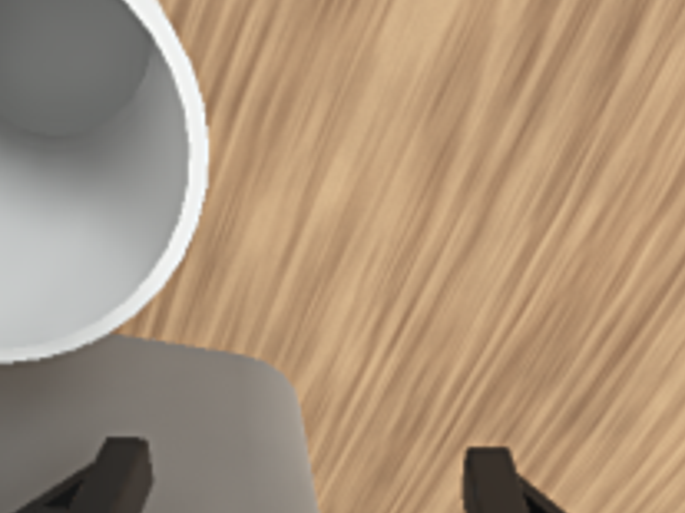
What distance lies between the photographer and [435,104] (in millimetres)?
218

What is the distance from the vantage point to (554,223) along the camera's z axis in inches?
9.58

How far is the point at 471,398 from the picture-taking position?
27.4 centimetres

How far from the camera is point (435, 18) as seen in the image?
20.6cm

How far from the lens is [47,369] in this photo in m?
0.213

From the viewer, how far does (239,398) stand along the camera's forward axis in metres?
0.229

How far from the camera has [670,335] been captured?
27.5 centimetres

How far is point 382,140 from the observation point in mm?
221

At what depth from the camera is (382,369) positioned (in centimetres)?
26.1
